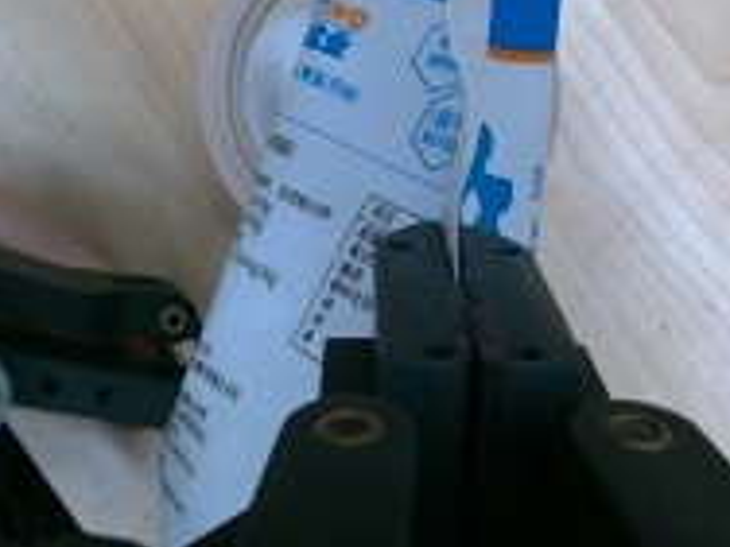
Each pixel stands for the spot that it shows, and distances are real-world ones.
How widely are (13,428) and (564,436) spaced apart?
0.235m

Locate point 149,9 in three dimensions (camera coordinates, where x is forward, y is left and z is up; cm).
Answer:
(26.8, 6.8, 8.4)

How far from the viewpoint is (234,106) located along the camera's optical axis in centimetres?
18.0

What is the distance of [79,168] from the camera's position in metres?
0.268

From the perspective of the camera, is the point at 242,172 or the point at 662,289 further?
the point at 662,289

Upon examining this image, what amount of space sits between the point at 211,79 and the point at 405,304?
0.339 ft

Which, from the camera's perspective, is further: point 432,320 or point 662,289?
point 662,289

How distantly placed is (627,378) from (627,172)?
0.227 feet

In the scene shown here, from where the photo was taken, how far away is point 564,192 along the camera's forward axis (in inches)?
11.04

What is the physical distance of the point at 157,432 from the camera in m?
0.273

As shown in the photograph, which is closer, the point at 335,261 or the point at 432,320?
the point at 432,320

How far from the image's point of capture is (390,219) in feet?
0.450

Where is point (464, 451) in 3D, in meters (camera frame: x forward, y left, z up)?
(0.085, -0.010, -0.018)

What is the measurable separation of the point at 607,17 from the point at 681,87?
0.034 metres

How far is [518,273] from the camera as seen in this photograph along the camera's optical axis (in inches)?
3.95

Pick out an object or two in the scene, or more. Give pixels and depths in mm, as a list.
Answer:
- pouch (370,168): 138 mm
- tape roll (254,36): 180 mm

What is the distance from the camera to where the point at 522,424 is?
0.081 metres

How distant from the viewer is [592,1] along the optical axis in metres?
0.279
